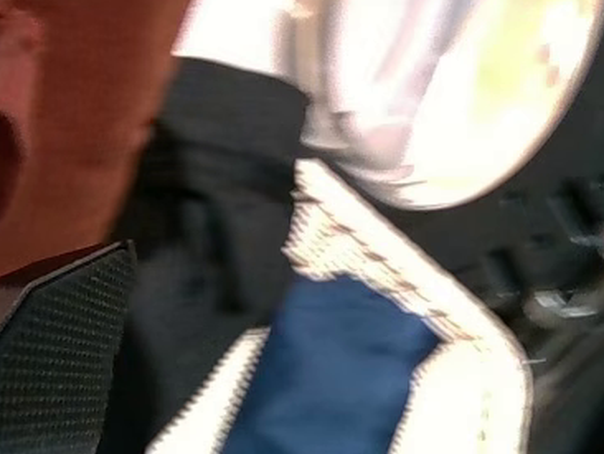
Q1. Need the farther of the spot at column 591, row 23 and the spot at column 479, row 205 from the camera.
A. the spot at column 479, row 205
B. the spot at column 591, row 23
A1. A. the spot at column 479, row 205

Q2. Camera distance of the spot at column 307, row 121?
A. 35 centimetres
B. 19 centimetres
A2. A. 35 centimetres

Q3. What's the range from the camera to the spot at column 576, row 48?
A. 7 centimetres
B. 16 centimetres
C. 73 centimetres
D. 34 centimetres
A3. D. 34 centimetres

Q4. I want the one farther from the camera, the spot at column 18, row 297 or the spot at column 134, row 375.
A. the spot at column 18, row 297
B. the spot at column 134, row 375
A4. B. the spot at column 134, row 375

Q5. Could you estimate how far the spot at column 101, row 377 is from the camera?
A. 10 centimetres
B. 5 centimetres
A5. A. 10 centimetres

Q6. For the log: distance between the spot at column 591, row 23 and the spot at column 307, row 121?
A. 8 centimetres
B. 16 centimetres
A6. B. 16 centimetres

